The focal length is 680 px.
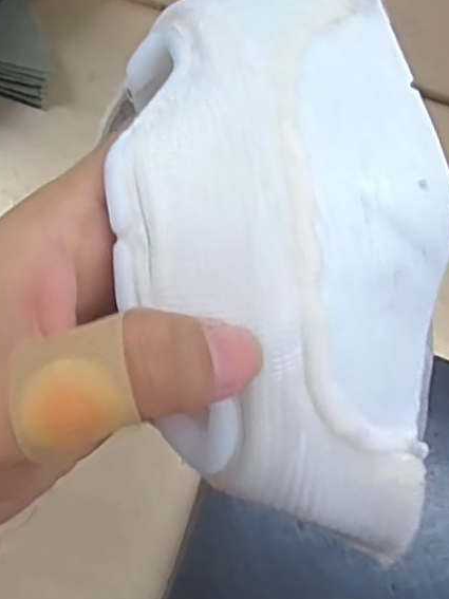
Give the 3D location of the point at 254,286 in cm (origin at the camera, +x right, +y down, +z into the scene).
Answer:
(0.6, -0.3, 15.1)

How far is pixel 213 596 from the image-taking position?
40.3 centimetres

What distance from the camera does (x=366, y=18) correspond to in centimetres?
17.3

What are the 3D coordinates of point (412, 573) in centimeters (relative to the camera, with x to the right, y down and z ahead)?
(10.6, 15.6, 42.2)

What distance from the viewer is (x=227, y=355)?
0.144 metres

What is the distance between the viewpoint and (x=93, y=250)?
0.507 feet

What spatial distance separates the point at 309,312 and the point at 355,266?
0.053ft

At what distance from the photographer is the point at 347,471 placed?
174mm

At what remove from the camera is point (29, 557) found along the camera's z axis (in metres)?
0.419

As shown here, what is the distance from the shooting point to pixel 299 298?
15.4cm

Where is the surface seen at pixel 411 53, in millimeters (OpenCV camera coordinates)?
(146, -197, 540)

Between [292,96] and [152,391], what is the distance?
77 millimetres

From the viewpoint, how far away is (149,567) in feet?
1.385

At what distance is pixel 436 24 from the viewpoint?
54.4 centimetres
